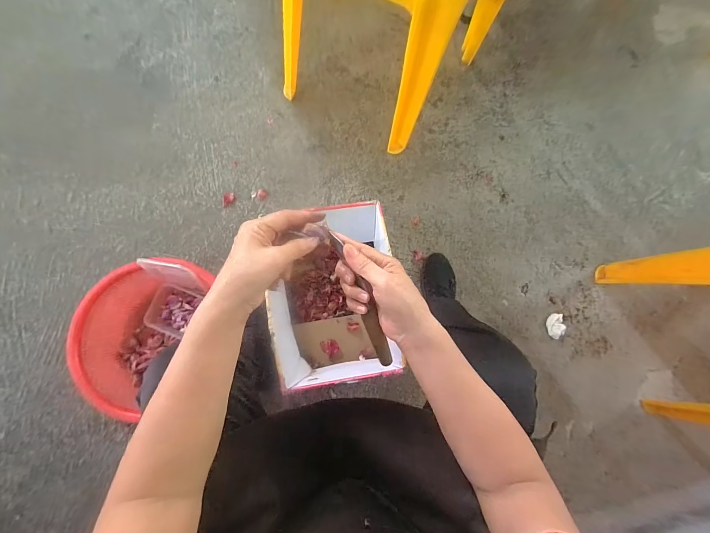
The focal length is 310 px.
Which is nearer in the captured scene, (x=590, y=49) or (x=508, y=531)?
(x=508, y=531)

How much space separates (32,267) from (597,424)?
5.034 ft

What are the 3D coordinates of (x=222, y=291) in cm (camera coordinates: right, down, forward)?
(-12.9, 2.5, 30.0)

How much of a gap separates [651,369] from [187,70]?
5.075 feet

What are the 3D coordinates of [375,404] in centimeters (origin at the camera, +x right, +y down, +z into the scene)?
(3.1, 20.6, 46.0)

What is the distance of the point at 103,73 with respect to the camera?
2.836ft

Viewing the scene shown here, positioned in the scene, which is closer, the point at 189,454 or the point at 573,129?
the point at 189,454

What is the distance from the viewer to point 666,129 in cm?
98.0

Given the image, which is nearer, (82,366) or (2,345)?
(82,366)

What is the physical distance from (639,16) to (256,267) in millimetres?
1520

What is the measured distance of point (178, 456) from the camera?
0.29m

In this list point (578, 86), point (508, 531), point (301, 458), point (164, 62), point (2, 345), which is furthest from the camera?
point (578, 86)

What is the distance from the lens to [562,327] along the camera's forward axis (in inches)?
33.20

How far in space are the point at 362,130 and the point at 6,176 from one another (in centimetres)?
95.0

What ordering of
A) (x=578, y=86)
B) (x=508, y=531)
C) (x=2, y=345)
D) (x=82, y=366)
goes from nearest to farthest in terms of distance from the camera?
(x=508, y=531), (x=82, y=366), (x=2, y=345), (x=578, y=86)

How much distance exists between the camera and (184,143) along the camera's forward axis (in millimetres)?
864

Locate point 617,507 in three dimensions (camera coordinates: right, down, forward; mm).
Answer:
(644, 592, 758)

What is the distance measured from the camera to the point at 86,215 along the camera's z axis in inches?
31.94

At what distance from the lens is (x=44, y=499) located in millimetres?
713

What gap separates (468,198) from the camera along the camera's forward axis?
2.972 feet

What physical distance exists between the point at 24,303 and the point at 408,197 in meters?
1.03

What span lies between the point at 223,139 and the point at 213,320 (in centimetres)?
74.8

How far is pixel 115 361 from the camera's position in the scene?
2.414ft
